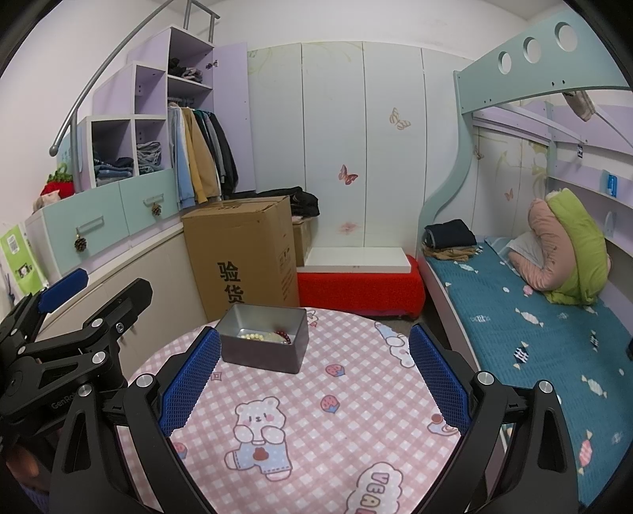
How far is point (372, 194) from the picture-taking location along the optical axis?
155.3cm

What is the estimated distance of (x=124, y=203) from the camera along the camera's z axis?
77.1 centimetres

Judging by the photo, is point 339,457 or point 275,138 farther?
point 275,138

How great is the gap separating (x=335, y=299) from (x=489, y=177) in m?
1.395

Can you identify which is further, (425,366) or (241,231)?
(241,231)

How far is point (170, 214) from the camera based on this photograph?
3.534ft

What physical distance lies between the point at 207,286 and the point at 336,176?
3.437 feet

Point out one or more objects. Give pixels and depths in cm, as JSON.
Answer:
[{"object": "tin box", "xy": [261, 358], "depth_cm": 37.1}]

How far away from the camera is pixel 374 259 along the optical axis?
1511 mm

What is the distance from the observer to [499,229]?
1446 millimetres

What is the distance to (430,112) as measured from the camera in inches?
48.64

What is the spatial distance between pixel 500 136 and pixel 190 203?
2.040 m

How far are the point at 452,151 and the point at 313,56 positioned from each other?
1.123 meters

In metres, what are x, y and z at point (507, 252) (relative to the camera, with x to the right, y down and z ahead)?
(1.291, -0.070, 1.232)

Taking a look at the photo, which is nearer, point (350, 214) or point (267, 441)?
point (267, 441)

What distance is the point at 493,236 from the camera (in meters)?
1.478

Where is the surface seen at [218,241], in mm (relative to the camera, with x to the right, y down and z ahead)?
(-410, -94, 1023)

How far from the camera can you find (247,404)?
316 mm
